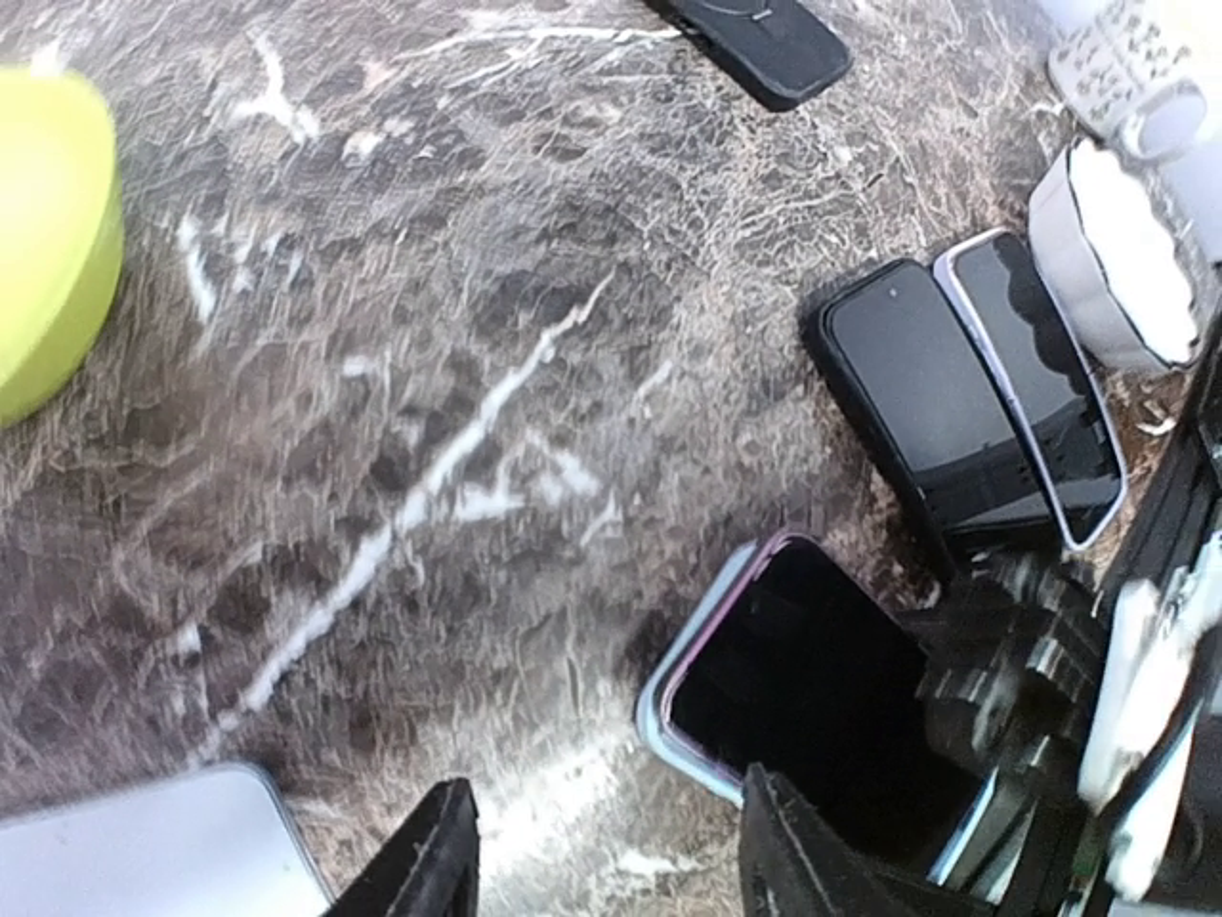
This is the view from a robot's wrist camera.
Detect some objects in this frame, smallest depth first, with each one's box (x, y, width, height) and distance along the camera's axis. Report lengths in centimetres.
- smartphone: [0, 764, 330, 153], 14.0 cm
- smartphone: [636, 531, 347, 344], 18.2 cm
- smartphone: [802, 260, 258, 319], 22.5 cm
- white bowl: [1029, 139, 170, 235], 24.3 cm
- smartphone: [647, 0, 205, 113], 24.6 cm
- smartphone: [934, 229, 193, 321], 25.0 cm

